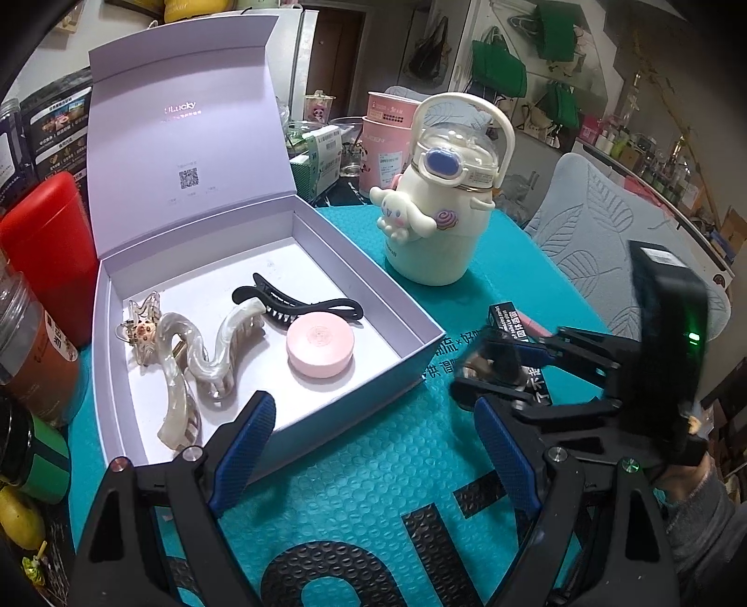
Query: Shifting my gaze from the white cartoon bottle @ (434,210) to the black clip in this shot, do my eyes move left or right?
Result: left
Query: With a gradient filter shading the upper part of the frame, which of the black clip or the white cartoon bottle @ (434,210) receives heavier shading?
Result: the white cartoon bottle
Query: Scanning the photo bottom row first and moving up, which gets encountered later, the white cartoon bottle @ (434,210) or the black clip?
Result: the white cartoon bottle
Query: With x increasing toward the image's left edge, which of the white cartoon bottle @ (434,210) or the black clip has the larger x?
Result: the black clip
